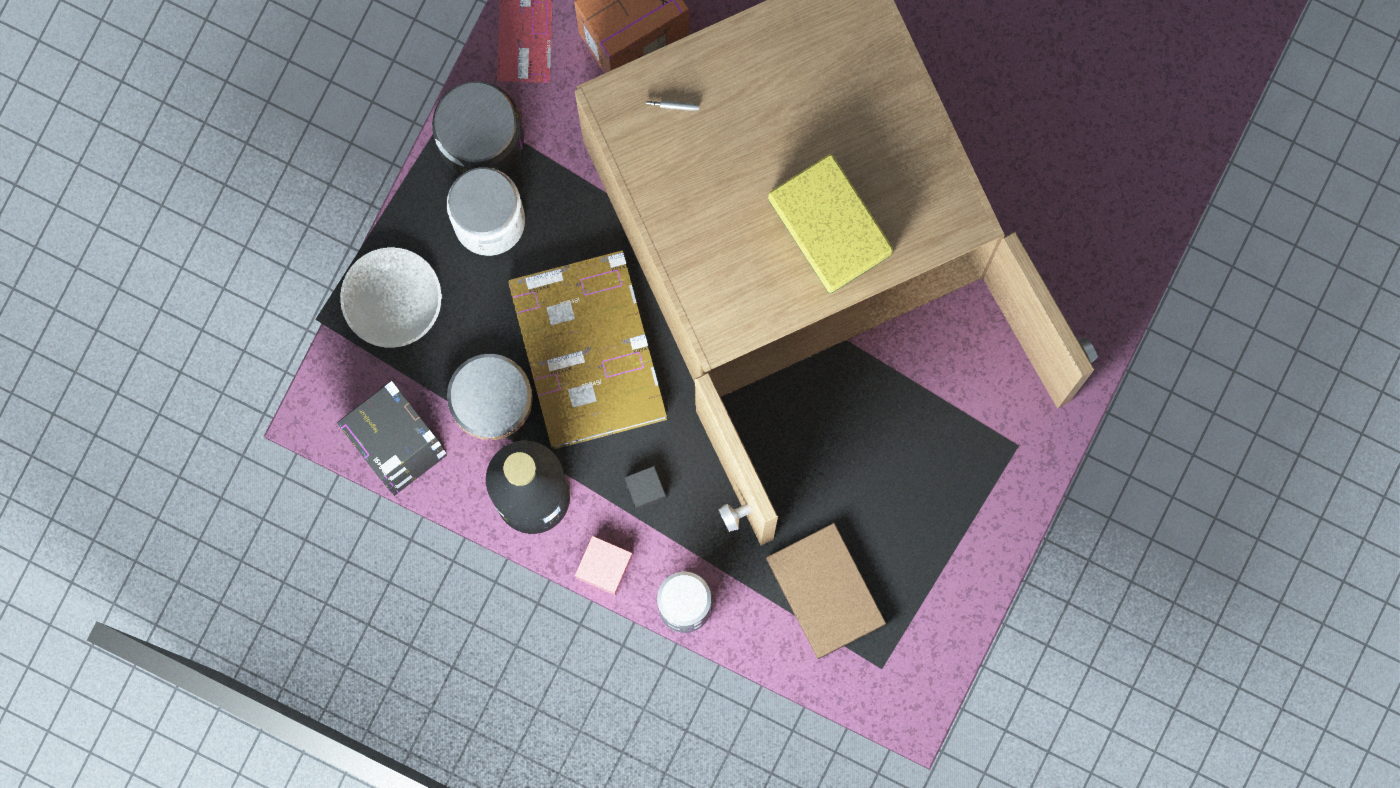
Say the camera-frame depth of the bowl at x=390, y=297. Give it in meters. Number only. 4.27
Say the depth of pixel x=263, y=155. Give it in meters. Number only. 4.93
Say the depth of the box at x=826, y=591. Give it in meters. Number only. 4.21
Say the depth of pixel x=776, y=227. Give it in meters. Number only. 4.00
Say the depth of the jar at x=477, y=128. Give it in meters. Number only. 4.19
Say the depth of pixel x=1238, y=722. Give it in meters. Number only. 4.85
